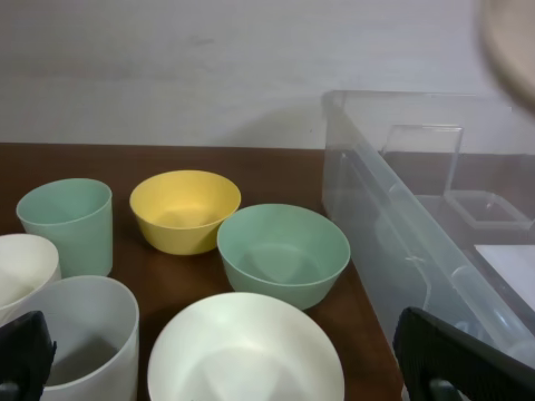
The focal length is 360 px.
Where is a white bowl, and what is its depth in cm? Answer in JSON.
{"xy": [242, 350], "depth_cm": 27.5}
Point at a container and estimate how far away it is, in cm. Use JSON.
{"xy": [284, 248], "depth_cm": 38.8}
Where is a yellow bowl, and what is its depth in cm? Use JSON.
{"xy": [183, 201], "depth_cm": 44.6}
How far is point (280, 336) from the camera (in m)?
0.266
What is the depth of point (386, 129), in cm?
44.8
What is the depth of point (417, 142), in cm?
45.6
